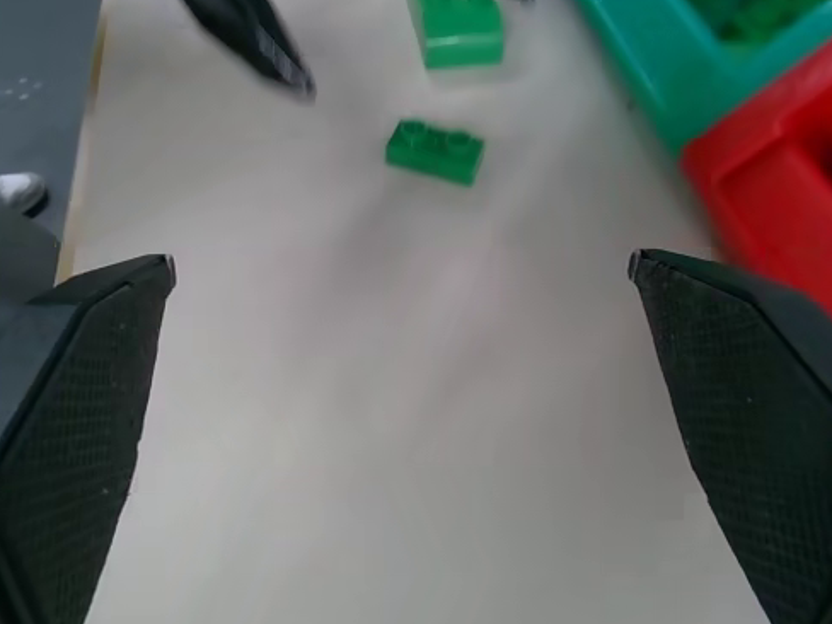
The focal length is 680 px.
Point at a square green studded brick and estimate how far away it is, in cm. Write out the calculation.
Position in the image: (454, 7)
Edges: (413, 17), (500, 10)
Size in pixels = √((500 − 413)² + (17 − 10)²) = 87 px
Real size ≈ 3.5 cm
Depth = focal length × real size ÷ size in pixels = 680 × 3.5 ÷ 87 = 27.4 cm
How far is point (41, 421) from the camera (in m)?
0.061
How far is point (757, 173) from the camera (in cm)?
18.4
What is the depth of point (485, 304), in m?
0.202
